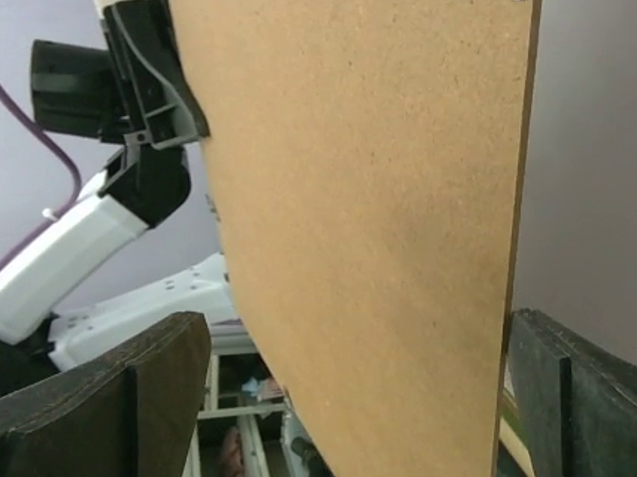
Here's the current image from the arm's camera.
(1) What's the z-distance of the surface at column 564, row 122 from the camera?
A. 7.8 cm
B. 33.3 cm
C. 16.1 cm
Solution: B
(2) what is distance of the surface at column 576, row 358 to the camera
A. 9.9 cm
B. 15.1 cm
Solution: A
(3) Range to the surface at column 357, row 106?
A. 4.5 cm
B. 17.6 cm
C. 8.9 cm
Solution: B
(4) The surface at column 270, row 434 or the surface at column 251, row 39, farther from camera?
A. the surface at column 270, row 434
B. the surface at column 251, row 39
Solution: A
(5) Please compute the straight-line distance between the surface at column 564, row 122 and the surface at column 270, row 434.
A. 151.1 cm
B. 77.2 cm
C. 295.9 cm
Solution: C
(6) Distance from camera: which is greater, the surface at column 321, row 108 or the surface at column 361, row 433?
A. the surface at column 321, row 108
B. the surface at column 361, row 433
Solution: B
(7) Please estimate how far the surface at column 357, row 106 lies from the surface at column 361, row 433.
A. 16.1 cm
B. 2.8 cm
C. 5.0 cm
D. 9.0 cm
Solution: A
